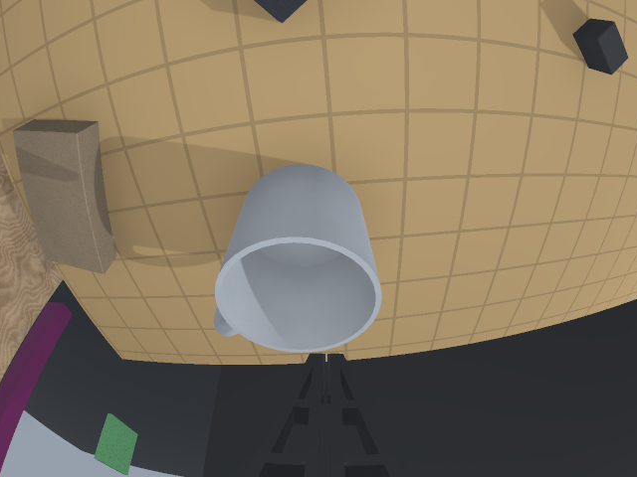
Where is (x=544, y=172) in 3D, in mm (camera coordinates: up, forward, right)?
(51, 196, 172)

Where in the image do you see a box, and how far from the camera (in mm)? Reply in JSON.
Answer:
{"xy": [67, 191], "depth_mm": 171}

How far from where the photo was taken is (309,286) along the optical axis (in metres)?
0.22

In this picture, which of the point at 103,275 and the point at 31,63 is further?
the point at 103,275

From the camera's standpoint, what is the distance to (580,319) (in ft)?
2.17

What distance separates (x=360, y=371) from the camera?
2.188ft

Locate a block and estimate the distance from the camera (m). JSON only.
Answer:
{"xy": [601, 45], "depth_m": 0.114}

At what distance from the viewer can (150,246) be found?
23.1 centimetres

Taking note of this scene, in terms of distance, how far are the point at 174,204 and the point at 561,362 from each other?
85.4 centimetres

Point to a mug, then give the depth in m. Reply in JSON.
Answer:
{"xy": [296, 275], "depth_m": 0.230}

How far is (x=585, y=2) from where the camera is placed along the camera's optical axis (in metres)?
0.12

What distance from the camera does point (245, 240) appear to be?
14.0cm

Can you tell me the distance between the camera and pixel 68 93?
0.509 ft

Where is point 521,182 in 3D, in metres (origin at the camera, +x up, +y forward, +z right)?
(0.042, 0.202, 0.151)

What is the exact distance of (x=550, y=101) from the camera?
6.46 inches

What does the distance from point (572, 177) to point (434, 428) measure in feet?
1.79

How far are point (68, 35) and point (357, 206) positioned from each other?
0.745 ft

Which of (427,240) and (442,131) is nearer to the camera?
(442,131)

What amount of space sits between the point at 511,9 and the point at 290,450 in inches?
27.66

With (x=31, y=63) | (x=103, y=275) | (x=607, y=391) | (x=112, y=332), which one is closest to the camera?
(x=31, y=63)
